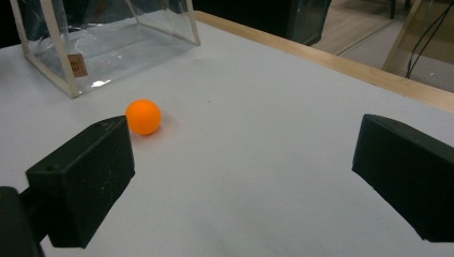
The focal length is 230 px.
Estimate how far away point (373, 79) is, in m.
0.397
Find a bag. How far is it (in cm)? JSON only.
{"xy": [101, 43], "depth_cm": 47.4}
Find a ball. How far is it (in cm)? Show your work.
Location: (144, 116)
Endpoints: (143, 99), (143, 135)
Span in pixels = 135 - 99 = 36 px
Real span ~ 4.1 cm
Depth = focal length * real span / span in pixels = 230 * 4.1 / 36 = 26.2 cm
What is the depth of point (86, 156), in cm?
6.3
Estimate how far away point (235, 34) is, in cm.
50.2
